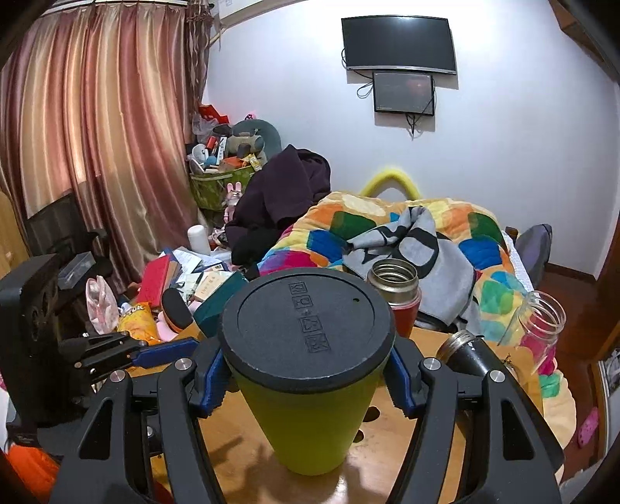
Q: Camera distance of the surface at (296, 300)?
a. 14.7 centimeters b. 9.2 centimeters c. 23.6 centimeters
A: b. 9.2 centimeters
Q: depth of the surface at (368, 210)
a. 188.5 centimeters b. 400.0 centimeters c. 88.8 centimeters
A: c. 88.8 centimeters
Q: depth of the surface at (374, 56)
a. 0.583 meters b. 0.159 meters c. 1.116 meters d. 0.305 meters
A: c. 1.116 meters
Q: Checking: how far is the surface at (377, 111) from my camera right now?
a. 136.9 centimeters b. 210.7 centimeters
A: a. 136.9 centimeters
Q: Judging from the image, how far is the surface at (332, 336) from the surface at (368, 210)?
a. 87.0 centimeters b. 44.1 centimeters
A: a. 87.0 centimeters
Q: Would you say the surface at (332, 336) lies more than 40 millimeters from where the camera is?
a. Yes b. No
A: a. Yes
